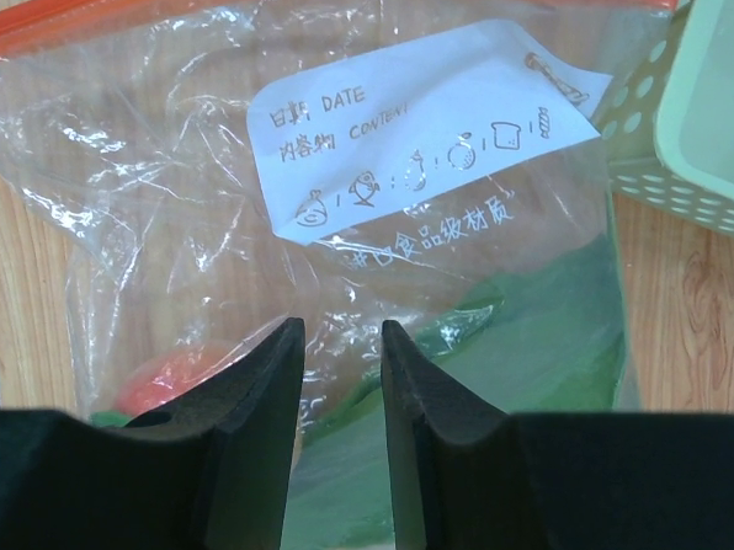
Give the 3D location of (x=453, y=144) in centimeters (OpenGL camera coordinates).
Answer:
(2.8, 4.2, -15.2)

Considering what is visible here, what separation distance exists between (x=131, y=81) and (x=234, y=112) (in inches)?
1.82

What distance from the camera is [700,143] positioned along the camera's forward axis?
255mm

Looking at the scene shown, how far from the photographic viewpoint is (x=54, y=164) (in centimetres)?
20.8

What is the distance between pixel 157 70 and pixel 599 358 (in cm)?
22.1

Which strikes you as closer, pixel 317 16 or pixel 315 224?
pixel 315 224

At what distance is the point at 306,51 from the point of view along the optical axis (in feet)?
0.72

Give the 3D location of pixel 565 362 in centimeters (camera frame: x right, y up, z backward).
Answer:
(7.4, -3.3, -18.0)

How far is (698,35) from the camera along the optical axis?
0.525 feet

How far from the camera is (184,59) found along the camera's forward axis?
21.1cm

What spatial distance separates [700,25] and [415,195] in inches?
4.50

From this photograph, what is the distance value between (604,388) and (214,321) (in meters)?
0.17

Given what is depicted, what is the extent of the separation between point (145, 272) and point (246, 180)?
63mm

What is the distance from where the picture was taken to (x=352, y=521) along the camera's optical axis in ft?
0.61

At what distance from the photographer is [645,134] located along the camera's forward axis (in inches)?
6.81

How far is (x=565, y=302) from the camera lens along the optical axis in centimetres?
18.1

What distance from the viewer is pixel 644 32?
0.16 meters

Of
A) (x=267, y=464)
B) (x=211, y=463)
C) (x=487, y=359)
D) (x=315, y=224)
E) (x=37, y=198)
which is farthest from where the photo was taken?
(x=37, y=198)

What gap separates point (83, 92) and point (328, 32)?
4.42 inches

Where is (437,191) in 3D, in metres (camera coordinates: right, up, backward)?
(0.022, 0.026, -0.151)

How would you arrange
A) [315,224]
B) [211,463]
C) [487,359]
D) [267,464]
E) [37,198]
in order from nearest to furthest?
[211,463], [267,464], [315,224], [487,359], [37,198]

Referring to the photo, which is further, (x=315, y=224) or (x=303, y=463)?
(x=303, y=463)

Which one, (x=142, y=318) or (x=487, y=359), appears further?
(x=142, y=318)
